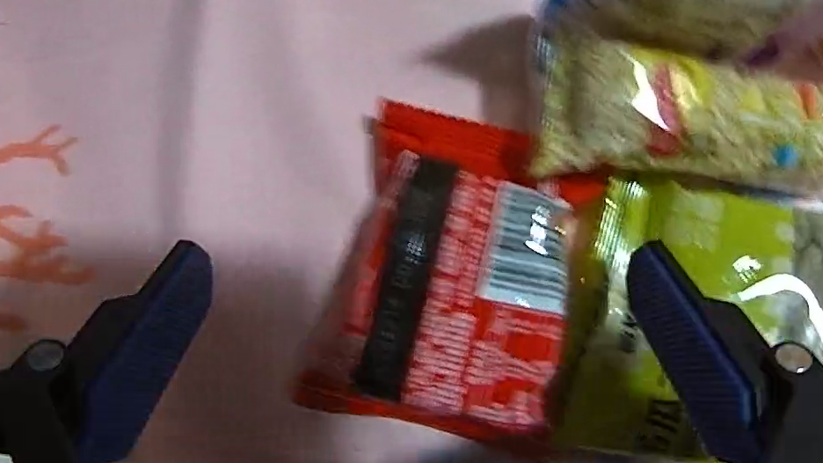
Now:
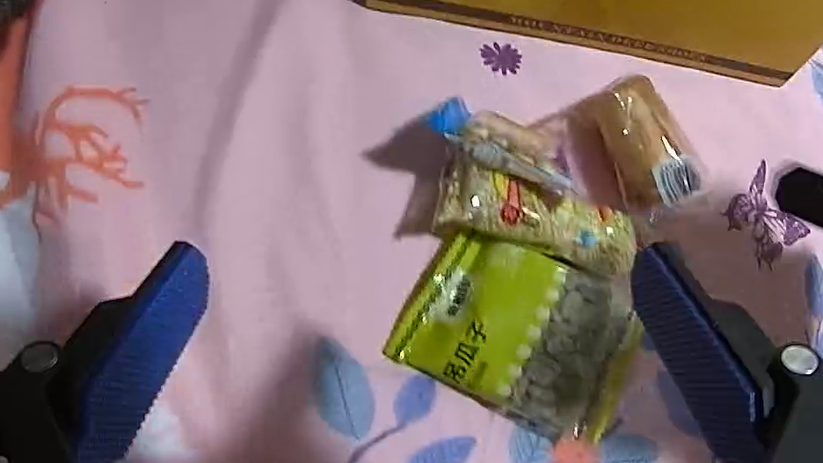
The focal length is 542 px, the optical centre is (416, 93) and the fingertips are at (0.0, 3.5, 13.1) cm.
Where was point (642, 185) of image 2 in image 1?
out of view
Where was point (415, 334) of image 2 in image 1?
[579, 393]
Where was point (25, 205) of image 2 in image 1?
out of view
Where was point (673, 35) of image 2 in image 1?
out of view
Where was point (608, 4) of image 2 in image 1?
out of view
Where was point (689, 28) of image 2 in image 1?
out of view
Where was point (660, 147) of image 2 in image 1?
out of view
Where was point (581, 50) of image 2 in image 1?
out of view
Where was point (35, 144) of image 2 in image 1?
out of view
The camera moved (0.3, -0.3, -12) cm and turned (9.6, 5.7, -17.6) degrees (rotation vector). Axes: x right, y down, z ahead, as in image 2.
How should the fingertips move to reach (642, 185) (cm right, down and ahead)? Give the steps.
Same point in image 1: out of view, so can't triangulate
Estimated depth ≈ 24.8 cm
Right of the camera ≈ 11.1 cm
Down from the camera ≈ 4.5 cm
Offset = (right, down, depth) - fingertips = (11.1, 4.5, 24.8) - (0.0, 3.5, 13.1) = (11.1, 1.0, 11.7) cm
Between the fingers? no
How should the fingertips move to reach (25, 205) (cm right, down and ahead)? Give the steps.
Same point in image 1: out of view, so can't triangulate
Estimated depth ≈ 21.8 cm
Right of the camera ≈ -19.9 cm
Down from the camera ≈ 5.7 cm
Offset = (right, down, depth) - fingertips = (-19.9, 5.7, 21.8) - (0.0, 3.5, 13.1) = (-19.9, 2.2, 8.7) cm
Between the fingers? no
